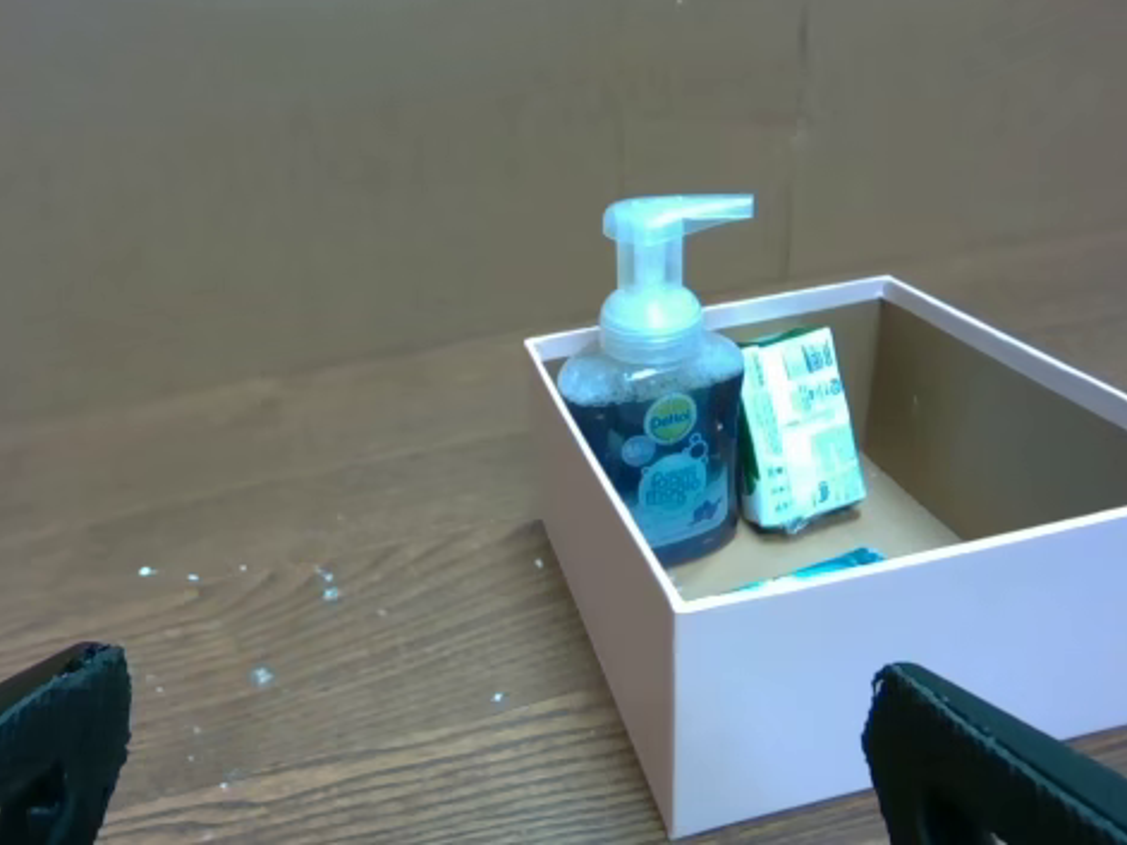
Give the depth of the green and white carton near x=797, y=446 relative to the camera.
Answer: 36.2 centimetres
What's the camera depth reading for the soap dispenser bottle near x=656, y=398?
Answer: 31.6 centimetres
